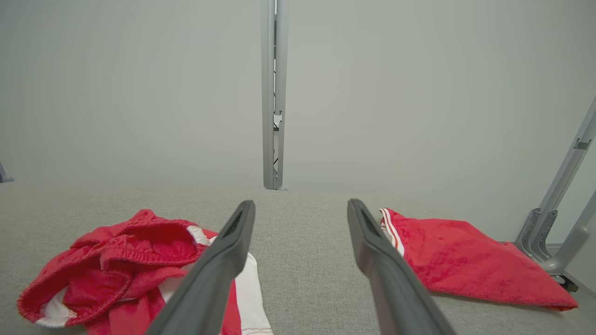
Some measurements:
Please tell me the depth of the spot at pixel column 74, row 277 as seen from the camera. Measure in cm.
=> roughly 20.3 centimeters
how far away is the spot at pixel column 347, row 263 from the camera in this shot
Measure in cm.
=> roughly 29.5 centimeters
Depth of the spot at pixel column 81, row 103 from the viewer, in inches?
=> roughly 28.0 inches
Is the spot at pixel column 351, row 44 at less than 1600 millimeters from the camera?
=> yes
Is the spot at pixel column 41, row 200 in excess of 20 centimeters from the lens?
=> yes
